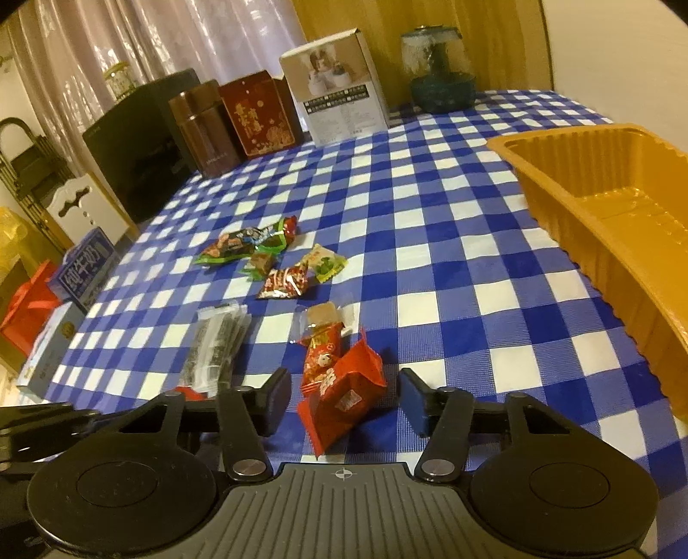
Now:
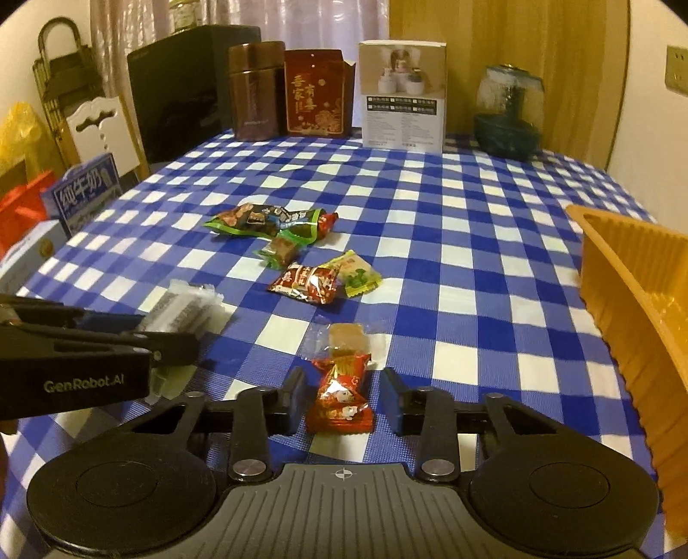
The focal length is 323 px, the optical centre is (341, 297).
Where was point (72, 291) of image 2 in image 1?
[104, 353]
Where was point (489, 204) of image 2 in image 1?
[436, 162]
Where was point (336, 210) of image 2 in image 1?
[300, 213]
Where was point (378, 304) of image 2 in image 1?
[346, 281]
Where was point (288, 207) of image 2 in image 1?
[260, 224]
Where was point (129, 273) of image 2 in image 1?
[146, 322]
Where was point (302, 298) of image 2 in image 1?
[284, 296]
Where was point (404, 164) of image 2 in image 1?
[355, 151]
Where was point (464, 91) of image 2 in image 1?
[392, 65]
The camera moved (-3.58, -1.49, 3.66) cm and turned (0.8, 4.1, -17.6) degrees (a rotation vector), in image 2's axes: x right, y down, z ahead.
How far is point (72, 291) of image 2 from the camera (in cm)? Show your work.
Same point in image 1: (104, 353)
Lens distortion: too large to triangulate
Depth ≈ 22.6 cm
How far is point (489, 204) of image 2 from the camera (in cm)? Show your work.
Same point in image 1: (436, 162)
Lens distortion: too large to triangulate
Depth ≈ 32.4 cm
